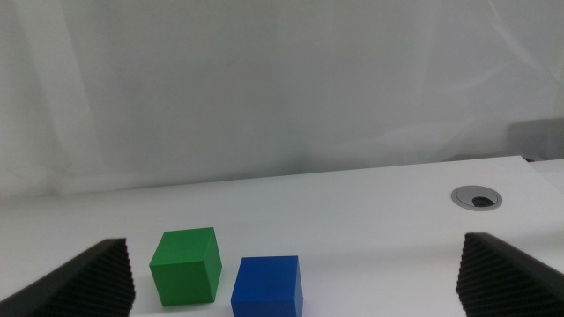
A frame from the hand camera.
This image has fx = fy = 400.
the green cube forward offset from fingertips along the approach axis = 20.0 cm.
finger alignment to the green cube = Left: 9.4 cm, then down: 14.2 cm.
